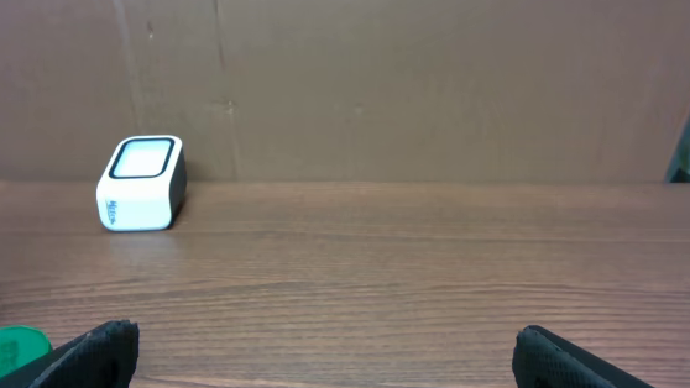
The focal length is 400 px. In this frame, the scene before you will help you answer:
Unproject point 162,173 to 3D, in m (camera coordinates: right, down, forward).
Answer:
(-0.229, -0.026, 0.491)

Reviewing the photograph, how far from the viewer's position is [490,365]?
316mm

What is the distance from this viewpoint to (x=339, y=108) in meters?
0.587

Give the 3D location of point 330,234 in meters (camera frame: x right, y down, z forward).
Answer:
(-0.018, 0.049, 0.492)

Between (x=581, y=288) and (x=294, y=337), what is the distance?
28.4cm

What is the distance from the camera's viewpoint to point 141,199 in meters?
0.472

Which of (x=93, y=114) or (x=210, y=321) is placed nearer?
(x=210, y=321)

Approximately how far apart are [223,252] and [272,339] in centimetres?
15.2

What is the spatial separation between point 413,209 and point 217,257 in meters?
0.266

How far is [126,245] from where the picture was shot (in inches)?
18.25

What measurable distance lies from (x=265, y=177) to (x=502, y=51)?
0.388 m

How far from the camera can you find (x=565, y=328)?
35.4 cm

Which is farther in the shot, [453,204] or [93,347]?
[453,204]

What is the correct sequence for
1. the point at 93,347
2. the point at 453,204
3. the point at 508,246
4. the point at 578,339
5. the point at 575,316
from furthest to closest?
the point at 453,204, the point at 508,246, the point at 575,316, the point at 578,339, the point at 93,347

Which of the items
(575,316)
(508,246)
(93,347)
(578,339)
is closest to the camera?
(93,347)

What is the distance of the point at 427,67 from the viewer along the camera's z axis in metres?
0.562

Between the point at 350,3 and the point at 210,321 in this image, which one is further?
the point at 350,3

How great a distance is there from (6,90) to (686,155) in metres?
1.029

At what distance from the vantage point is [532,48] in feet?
1.801

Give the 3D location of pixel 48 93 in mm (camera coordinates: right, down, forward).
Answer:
(-453, -154, 586)

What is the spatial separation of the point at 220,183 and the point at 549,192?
1.639 feet

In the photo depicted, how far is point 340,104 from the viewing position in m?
0.585

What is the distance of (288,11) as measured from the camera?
20.98 inches
